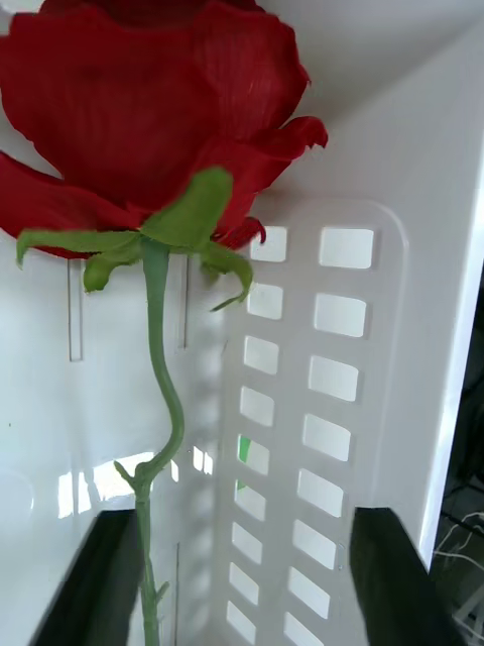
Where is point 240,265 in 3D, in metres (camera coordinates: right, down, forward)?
(0.002, -0.027, 0.186)

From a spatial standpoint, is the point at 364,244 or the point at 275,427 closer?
the point at 364,244

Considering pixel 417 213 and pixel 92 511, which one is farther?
pixel 92 511

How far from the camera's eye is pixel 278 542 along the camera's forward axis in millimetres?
189

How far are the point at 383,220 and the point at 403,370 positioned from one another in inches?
2.07

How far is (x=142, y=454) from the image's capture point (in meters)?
0.181

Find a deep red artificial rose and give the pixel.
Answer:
(140, 102)

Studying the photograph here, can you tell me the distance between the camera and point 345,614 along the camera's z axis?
6.53 inches

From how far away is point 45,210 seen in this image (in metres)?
0.125

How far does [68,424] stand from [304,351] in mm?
100

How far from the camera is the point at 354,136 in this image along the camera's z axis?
0.450 ft

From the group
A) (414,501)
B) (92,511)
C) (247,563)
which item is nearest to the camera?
(414,501)

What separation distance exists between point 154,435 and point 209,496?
0.190 feet

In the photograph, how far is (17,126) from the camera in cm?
12.3

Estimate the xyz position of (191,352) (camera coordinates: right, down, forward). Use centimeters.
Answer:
(-2.2, 1.3, 18.9)

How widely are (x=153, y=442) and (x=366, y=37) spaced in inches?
6.69

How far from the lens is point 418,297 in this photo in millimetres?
131

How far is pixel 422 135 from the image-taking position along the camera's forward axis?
0.120 meters
